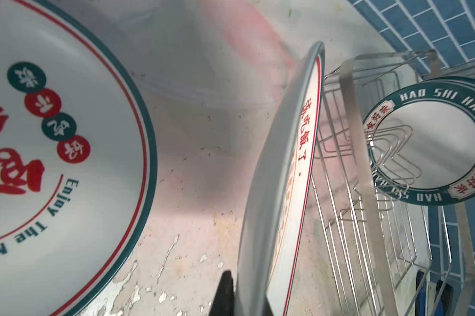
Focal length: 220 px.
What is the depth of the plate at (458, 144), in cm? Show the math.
True span: about 17.6 cm
Edge pixels: (429, 81), (454, 203)
Span in pixels = sqrt((454 - 429)^2 + (203 - 81)^2) = 125 px
Distance from the camera = focal length * true span / span in pixels = 220 * 17.6 / 125 = 31.0 cm
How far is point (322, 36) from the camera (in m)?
0.39
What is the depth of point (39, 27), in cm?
14.1
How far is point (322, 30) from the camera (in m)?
0.39
